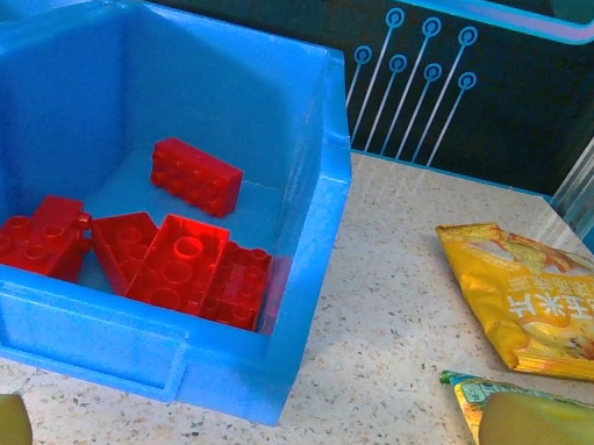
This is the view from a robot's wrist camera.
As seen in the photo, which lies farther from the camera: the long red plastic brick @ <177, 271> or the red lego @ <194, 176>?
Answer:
That would be the red lego.
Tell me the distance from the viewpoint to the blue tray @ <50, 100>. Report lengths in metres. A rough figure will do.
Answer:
About 0.23 m from the camera.
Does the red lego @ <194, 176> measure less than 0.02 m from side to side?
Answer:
no
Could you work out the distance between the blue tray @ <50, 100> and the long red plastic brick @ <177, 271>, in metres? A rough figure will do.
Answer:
About 0.11 m.
